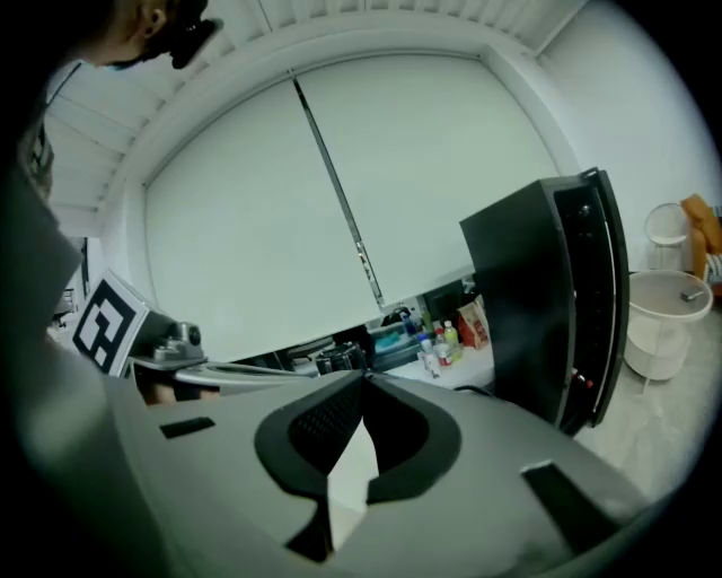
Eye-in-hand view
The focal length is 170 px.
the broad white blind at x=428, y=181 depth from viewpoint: 764 mm
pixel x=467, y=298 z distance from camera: 1099 mm
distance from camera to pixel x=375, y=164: 764 mm
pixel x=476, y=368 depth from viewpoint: 664 mm
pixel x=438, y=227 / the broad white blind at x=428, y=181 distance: 252 mm
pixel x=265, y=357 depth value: 987 mm
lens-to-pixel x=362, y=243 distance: 809 mm
